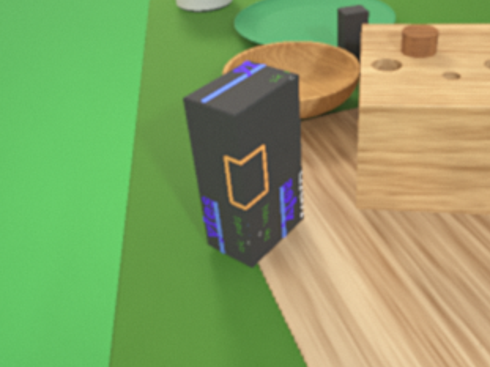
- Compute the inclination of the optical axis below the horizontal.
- 37°
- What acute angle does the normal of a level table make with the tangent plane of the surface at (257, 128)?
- 0°
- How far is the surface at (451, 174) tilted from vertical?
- 0°
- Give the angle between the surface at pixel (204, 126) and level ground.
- 90°
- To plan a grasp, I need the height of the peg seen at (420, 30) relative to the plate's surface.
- 0.6 inches
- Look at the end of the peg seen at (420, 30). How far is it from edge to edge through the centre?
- 1.0 inches
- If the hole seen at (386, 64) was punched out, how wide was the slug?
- 0.8 inches
